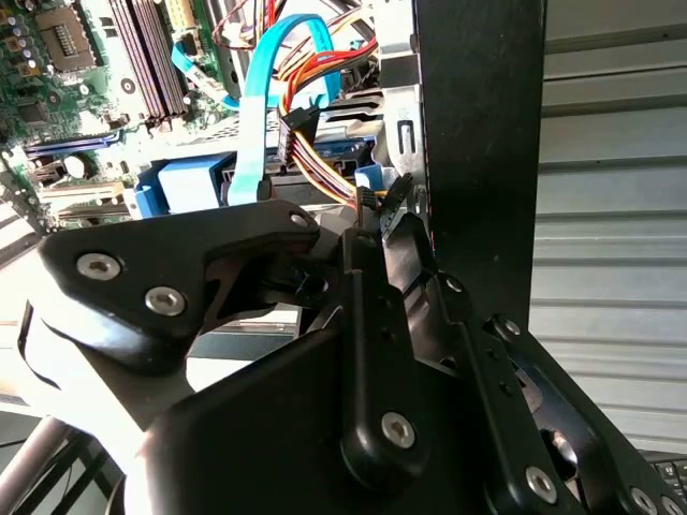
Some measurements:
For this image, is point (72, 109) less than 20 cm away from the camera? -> nope
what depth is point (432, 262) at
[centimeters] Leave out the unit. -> 13.0
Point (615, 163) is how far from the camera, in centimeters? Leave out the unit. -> 29.5
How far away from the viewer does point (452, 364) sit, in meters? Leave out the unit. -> 0.097
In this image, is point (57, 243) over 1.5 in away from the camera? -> yep
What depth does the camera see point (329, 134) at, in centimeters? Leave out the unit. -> 17.8
